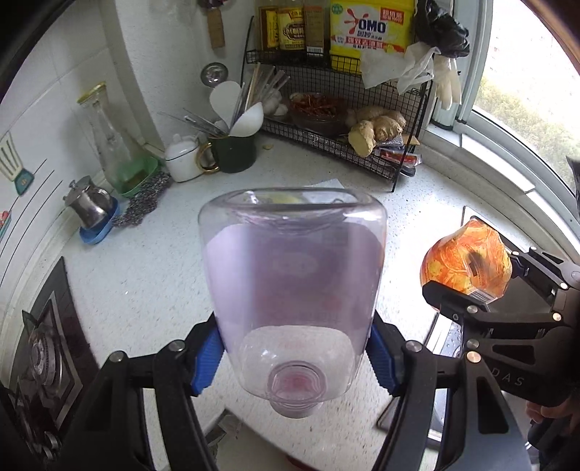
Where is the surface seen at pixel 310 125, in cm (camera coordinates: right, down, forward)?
(3.5, -23.1, 39.4)

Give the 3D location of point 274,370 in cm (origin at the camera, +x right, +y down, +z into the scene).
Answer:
(-0.7, 5.2, 7.9)

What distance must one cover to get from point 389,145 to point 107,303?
554 millimetres

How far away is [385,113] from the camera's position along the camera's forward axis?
345 mm

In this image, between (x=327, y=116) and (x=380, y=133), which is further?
(x=327, y=116)

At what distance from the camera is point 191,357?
0.069 m

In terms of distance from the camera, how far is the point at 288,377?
3.12 inches

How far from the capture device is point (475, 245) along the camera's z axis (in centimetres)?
11.0

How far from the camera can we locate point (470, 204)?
0.342 m

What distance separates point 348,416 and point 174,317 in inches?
9.92

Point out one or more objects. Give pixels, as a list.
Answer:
- gas hob (44, 362)
- clear plastic bottle (292, 279)

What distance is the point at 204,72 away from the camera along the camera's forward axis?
0.317 m

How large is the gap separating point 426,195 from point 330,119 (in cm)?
23.4

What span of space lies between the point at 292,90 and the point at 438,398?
65.0cm

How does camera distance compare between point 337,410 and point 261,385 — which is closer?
point 261,385

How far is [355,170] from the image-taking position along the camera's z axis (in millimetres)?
394

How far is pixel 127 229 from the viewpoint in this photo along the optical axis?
34.8 cm
